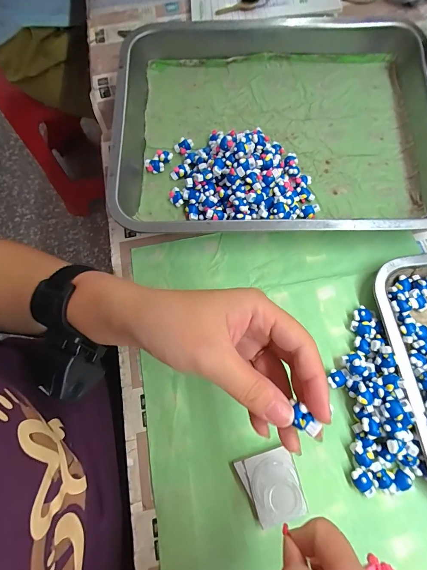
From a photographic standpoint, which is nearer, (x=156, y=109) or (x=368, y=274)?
(x=368, y=274)

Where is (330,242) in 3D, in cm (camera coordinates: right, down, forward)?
(12.7, -4.6, 32.0)

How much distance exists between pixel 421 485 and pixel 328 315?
154 mm

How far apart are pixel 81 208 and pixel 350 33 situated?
50.40 inches

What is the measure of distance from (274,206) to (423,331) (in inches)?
7.28

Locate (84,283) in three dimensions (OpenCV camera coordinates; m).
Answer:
(-0.094, -0.002, 0.228)

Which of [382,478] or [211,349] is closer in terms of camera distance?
[211,349]

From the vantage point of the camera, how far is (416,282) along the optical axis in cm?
28.8

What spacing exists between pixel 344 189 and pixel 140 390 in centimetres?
30.3

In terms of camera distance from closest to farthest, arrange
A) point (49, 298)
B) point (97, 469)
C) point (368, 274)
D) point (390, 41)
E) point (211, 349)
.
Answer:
point (211, 349), point (49, 298), point (97, 469), point (368, 274), point (390, 41)

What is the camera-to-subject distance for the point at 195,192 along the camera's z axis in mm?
328

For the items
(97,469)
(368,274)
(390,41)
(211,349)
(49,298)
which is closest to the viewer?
(211,349)

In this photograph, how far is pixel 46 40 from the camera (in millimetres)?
769

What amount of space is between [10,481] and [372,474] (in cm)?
25.5

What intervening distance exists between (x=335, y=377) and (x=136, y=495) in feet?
0.642

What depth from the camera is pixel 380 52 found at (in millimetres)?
351

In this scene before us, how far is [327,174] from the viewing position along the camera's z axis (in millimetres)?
343

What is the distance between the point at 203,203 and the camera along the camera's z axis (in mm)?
323

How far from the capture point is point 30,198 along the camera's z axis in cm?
149.4

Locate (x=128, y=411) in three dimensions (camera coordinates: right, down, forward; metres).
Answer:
(-0.077, 0.115, 0.286)

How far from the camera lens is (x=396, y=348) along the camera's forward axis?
0.265 meters

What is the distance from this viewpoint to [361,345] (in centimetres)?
27.8

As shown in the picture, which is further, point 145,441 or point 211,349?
point 145,441
